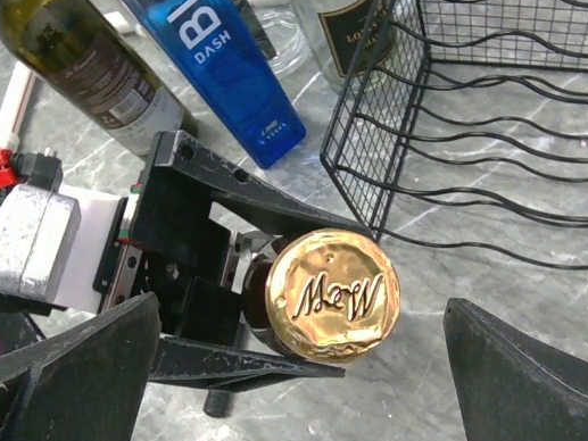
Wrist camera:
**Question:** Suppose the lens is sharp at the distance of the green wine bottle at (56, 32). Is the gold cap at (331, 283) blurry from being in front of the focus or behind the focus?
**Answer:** in front of the focus

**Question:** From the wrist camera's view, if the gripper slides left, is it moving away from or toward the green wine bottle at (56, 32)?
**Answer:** toward

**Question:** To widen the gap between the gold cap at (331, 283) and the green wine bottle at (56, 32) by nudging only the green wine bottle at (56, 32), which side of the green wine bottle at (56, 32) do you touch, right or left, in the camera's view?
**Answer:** right

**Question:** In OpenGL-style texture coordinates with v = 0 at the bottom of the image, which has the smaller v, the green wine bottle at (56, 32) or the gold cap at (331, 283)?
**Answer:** the gold cap

